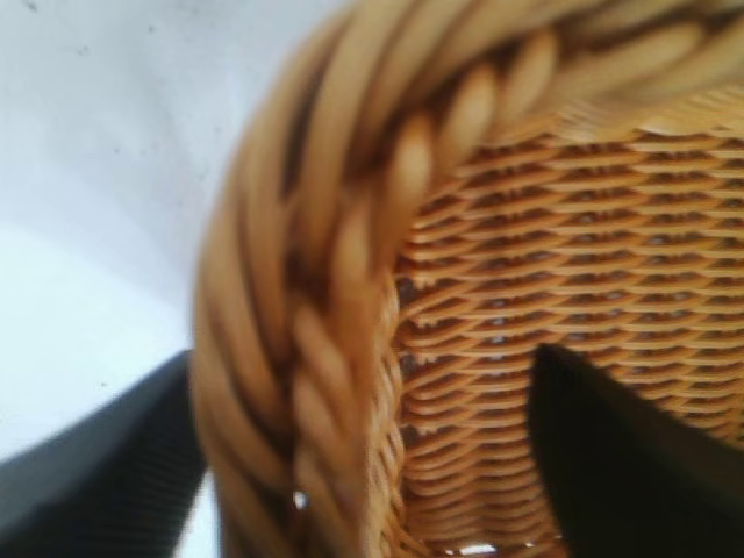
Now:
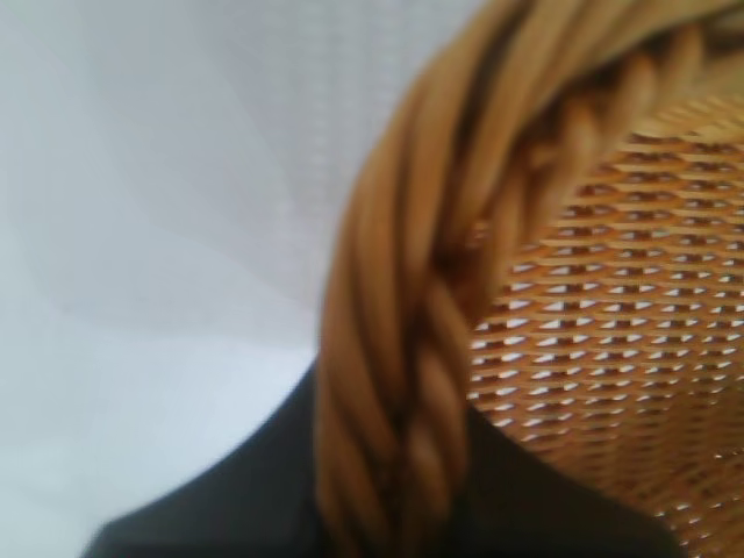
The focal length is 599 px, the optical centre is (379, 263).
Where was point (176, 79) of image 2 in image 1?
out of view
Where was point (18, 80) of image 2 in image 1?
out of view
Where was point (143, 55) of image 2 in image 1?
out of view
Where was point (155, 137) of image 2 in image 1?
out of view
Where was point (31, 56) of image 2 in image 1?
out of view
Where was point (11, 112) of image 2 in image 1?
out of view
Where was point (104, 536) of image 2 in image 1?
on the gripper
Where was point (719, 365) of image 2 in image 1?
out of view
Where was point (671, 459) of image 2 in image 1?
out of view
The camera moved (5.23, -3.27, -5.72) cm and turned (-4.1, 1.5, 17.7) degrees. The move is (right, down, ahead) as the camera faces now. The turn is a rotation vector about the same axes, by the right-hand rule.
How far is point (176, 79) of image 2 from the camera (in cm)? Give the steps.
Same point in image 1: out of view, so can't triangulate
Depth ≈ 19.0 cm
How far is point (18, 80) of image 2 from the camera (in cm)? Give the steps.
Same point in image 1: out of view, so can't triangulate
Depth ≈ 17.5 cm
